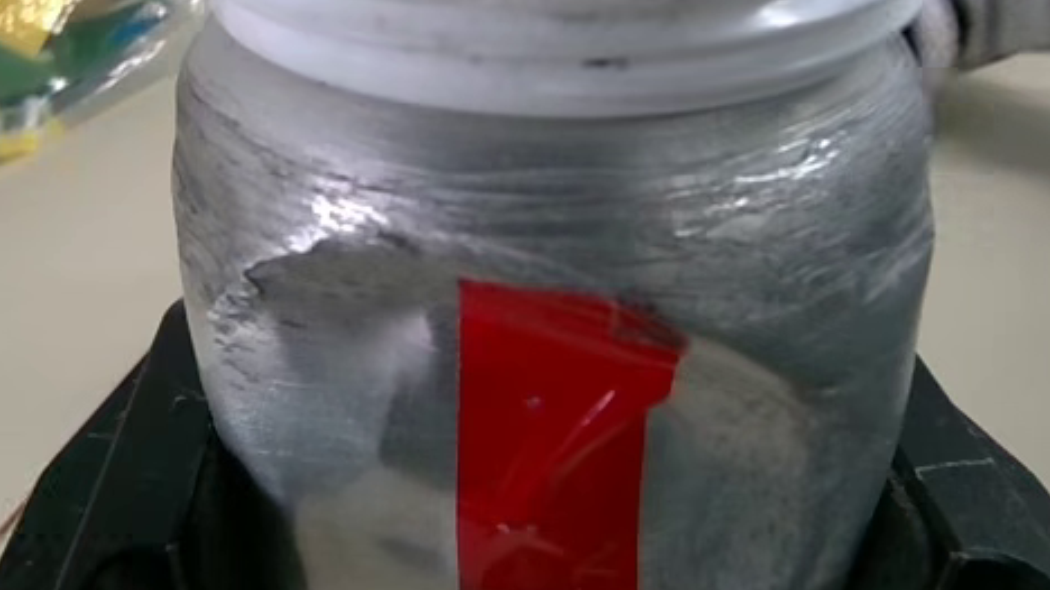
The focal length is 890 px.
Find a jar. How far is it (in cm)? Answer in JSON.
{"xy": [550, 211], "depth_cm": 5.3}
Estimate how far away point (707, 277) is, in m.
0.053
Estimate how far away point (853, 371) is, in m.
0.056
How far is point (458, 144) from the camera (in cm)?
5.2
